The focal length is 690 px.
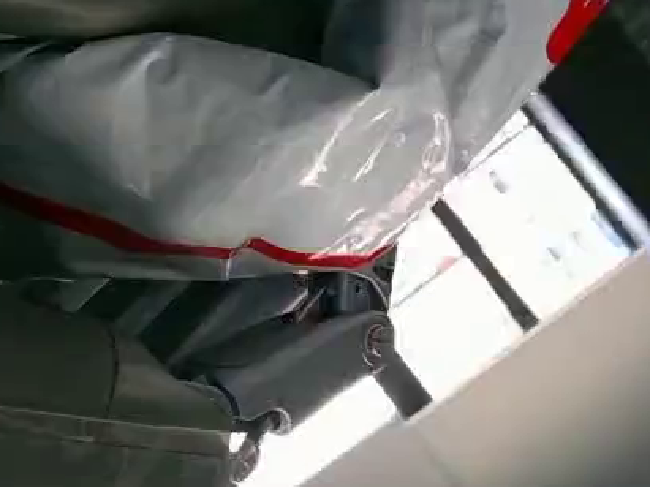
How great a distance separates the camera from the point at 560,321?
8.618 ft

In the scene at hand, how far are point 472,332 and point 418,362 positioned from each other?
0.835ft

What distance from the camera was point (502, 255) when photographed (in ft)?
9.083

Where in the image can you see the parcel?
(293, 119)

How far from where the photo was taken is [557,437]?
2.662 metres

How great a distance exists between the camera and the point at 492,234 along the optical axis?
9.084 feet

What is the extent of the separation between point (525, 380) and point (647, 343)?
47.4 cm

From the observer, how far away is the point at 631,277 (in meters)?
2.578

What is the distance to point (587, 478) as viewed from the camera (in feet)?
8.713

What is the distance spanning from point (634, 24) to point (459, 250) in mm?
2509

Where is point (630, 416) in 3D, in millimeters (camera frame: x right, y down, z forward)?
(1158, 655, 2619)

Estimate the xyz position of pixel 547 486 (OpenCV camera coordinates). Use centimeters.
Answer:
(85.8, 93.3, 267.9)

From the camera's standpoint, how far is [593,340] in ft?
8.580

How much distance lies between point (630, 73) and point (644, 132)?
30 millimetres

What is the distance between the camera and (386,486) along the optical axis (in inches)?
109.01
